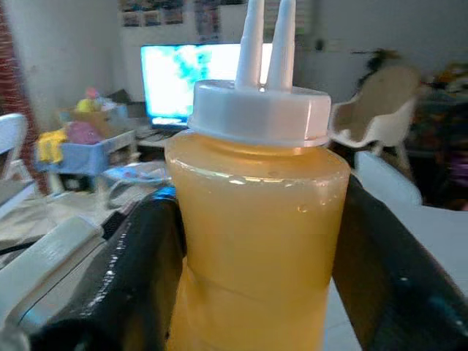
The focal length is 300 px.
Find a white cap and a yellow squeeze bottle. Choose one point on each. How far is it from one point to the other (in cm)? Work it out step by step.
White cap: at (280, 113), depth ≈ 6.3 cm
Yellow squeeze bottle: at (262, 191), depth ≈ 6.4 cm
Difference in the image plane ≈ 1.7 cm
Depth difference = 6.4 - 6.3 = 0.1 cm
Total distance = √(difference in the image plane² + depth difference²) = √(1.7² + 0.1²) = 1.7 cm
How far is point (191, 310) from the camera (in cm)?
8.7
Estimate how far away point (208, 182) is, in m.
0.07
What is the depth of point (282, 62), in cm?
6.6
